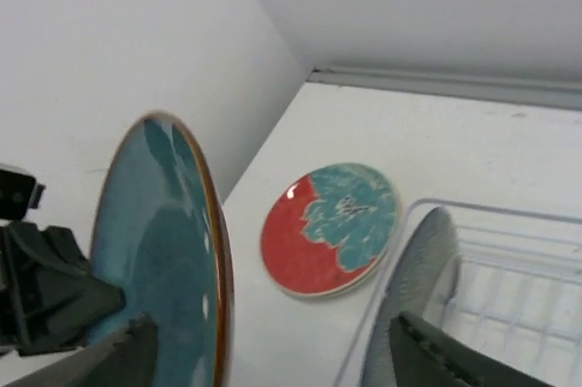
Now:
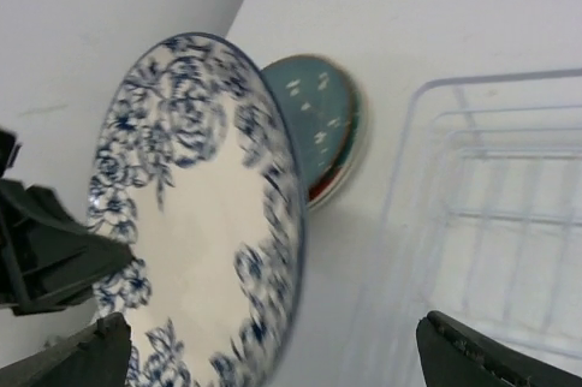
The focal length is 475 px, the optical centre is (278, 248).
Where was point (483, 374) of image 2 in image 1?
on the gripper
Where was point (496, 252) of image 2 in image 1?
[487, 347]
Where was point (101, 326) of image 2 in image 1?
on the gripper
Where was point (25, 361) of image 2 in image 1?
on the gripper
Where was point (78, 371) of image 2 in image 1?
on the gripper
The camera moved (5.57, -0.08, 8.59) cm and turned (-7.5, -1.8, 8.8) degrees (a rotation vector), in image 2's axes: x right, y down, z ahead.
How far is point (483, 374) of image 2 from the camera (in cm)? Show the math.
Same point in image 1: it moves with the camera, so can't triangulate
Depth by eye ≈ 10.1 cm
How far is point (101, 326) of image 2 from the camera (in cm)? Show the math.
Same point in image 1: it moves with the camera, so can't triangulate
Depth by eye ≈ 13.0 cm
